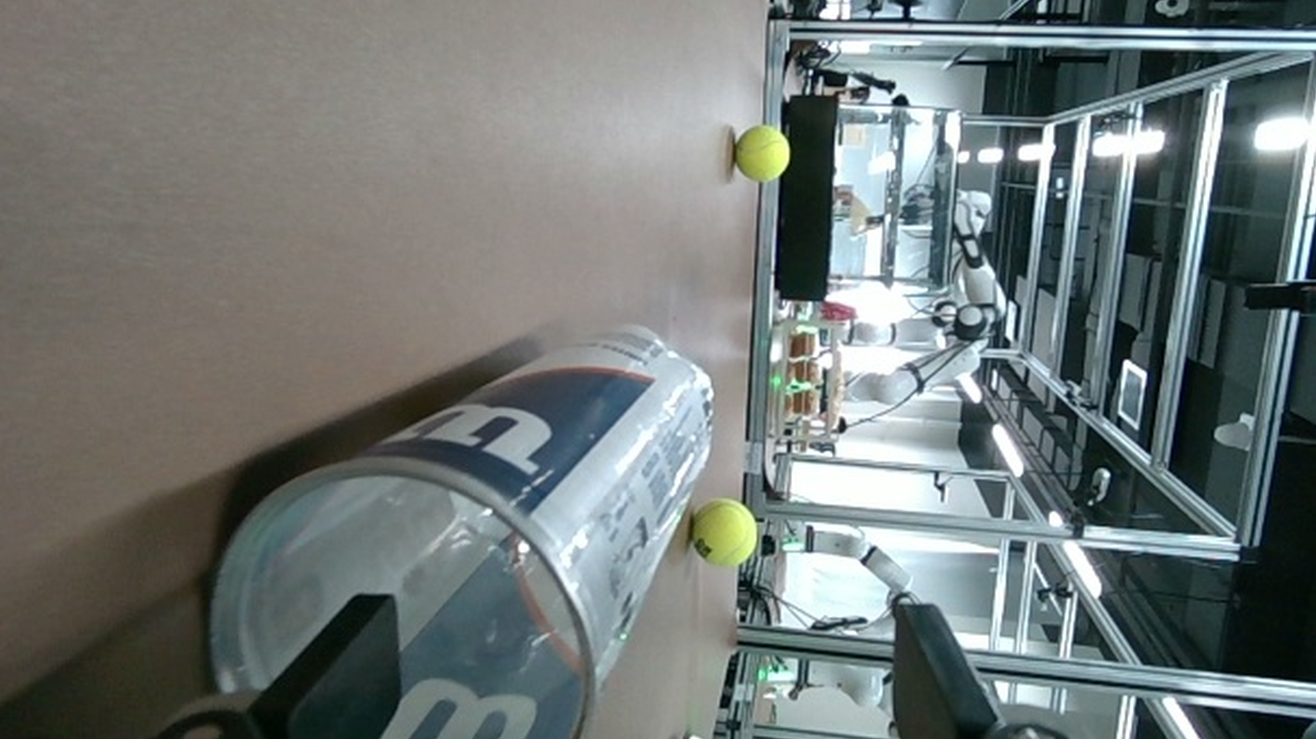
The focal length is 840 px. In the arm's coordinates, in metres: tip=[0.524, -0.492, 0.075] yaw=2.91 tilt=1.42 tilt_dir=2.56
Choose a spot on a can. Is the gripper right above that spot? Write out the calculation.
Can: pixel (512, 519)
Spot straight below the gripper: (580, 642)
Offset right in the image: about 0.006 m, after correcting for the viewing angle (in raw pixels, the point is left of the landing spot)
Offset up in the image: about 0.025 m
Image right, in the arm's axes = (cos(yaw), sin(yaw)) = (cos(2.91), sin(2.91)) = (-0.973, 0.230)
Image up, in the arm's axes = (-sin(yaw), cos(yaw)) = (-0.230, -0.973)
Move = offset right * image right + offset up * image up = 0.006 * (-0.973, 0.230) + 0.025 * (-0.230, -0.973) = (-0.012, -0.023) m
Goal = tip + move = (0.524, -0.492) + (-0.012, -0.023) = (0.512, -0.515) m
Length of the move = sqrt((-0.012)^2 + (-0.023)^2) = 0.026 m
Lined up (within 0.02 m)? 0.026 >= 0.02, so no
